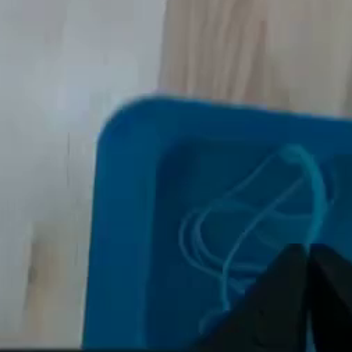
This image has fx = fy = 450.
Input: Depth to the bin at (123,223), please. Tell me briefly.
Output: Maybe 8.4 in.
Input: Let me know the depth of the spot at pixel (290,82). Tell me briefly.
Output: Roughly 8.1 in.
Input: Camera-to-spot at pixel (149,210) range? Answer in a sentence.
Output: It's 8.4 in away.
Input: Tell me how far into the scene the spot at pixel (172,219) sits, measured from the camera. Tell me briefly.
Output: Roughly 8.4 in from the viewpoint.
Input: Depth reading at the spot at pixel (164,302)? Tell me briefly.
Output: 8.5 in or so.
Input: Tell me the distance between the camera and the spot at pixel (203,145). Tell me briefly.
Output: About 8.3 in from the camera.
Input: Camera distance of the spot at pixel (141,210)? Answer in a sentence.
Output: It's 8.4 in away.
